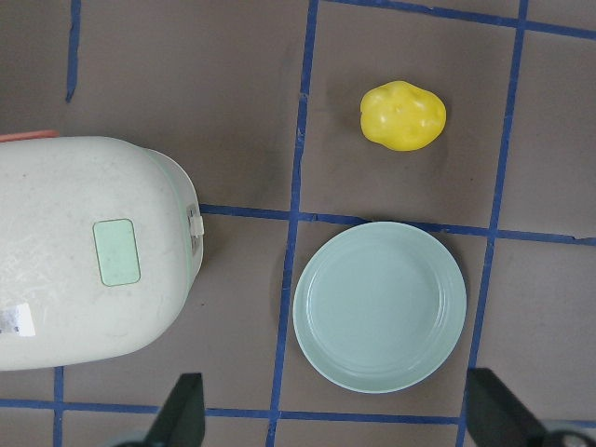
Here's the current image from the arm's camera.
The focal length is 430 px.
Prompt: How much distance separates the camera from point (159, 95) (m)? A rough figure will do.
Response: About 0.46 metres.

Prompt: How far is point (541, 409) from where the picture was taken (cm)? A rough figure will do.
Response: About 55 centimetres.

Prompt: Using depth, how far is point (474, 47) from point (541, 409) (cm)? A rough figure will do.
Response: About 46 centimetres.

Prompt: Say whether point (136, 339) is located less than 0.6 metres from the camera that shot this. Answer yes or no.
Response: Yes.

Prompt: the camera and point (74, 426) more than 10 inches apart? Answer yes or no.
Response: Yes.

